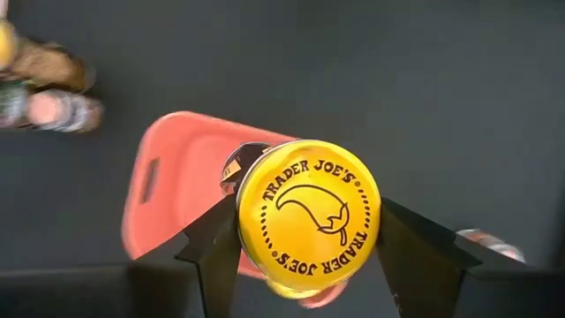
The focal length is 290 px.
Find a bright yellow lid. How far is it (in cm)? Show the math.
Location: (309, 198)
Endpoints: (281, 146), (337, 282)
Size in the image = sqrt((337 - 281)^2 + (282 - 146)^2) = 147 px
Physical size: about 4.7 cm
Distance from the camera = focal length * physical size / size in the image = 290 * 4.7 / 147 = 9.3 cm
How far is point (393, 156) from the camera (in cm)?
32.7
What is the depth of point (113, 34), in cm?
33.8
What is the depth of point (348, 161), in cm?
9.3
